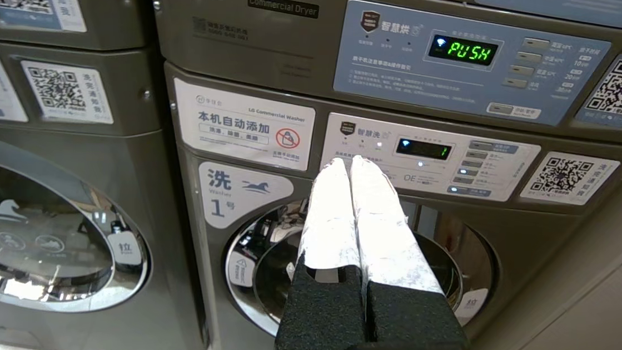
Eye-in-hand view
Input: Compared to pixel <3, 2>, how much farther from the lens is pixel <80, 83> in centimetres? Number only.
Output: 6.7
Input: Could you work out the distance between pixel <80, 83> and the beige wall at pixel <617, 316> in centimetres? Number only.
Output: 101.8
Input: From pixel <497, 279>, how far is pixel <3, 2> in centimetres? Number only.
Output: 85.9
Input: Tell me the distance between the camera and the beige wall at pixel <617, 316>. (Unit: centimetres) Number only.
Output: 68.9
